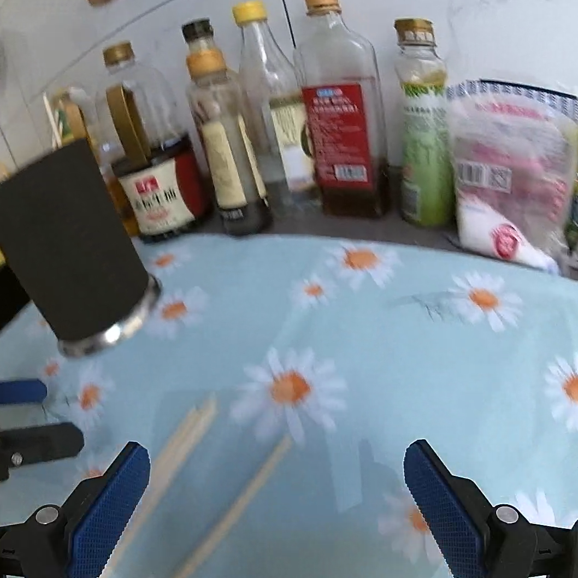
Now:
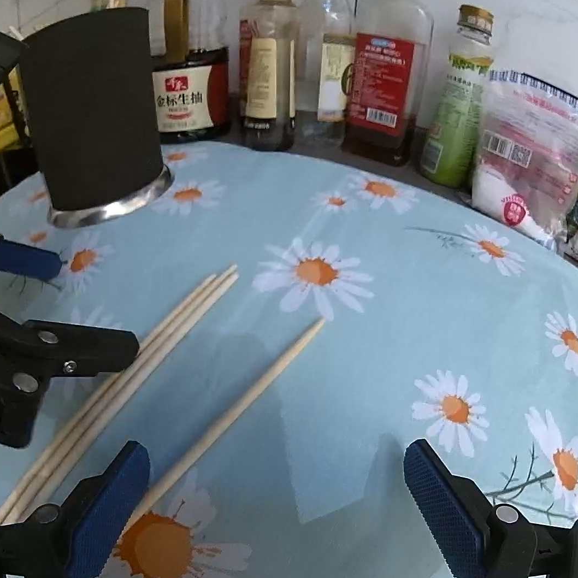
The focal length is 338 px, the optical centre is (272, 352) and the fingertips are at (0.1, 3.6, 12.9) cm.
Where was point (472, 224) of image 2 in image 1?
[462, 273]
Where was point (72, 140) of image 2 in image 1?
[52, 282]
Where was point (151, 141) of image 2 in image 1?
[127, 265]
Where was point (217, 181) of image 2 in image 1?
[199, 289]
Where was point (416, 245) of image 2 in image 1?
[399, 323]
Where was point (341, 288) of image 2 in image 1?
[314, 404]
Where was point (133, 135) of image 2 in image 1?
[105, 267]
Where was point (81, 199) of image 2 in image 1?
[78, 331]
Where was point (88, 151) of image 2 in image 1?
[69, 290]
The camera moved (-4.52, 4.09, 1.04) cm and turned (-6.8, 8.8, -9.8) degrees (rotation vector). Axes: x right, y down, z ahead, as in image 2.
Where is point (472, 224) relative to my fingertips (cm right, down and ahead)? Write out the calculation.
In image 1: (462, 273)
Lens distortion: too large to triangulate
Depth by eye ≈ 23.4 cm
Right of the camera ≈ 17.0 cm
Down from the camera ≈ -10.9 cm
From the fingertips = (right, down, depth) − fingertips = (17.0, -10.9, 23.4) − (0.1, 3.6, 12.9) = (16.9, -14.5, 10.5) cm
Between the fingers? no
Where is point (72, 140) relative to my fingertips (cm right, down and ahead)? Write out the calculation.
In image 1: (52, 282)
Lens distortion: too large to triangulate
Depth by eye ≈ 16.8 cm
Right of the camera ≈ -13.8 cm
Down from the camera ≈ -14.6 cm
From the fingertips = (right, down, depth) − fingertips = (-13.8, -14.6, 16.8) − (0.1, 3.6, 12.9) = (-13.9, -18.2, 3.9) cm
Between the fingers? no
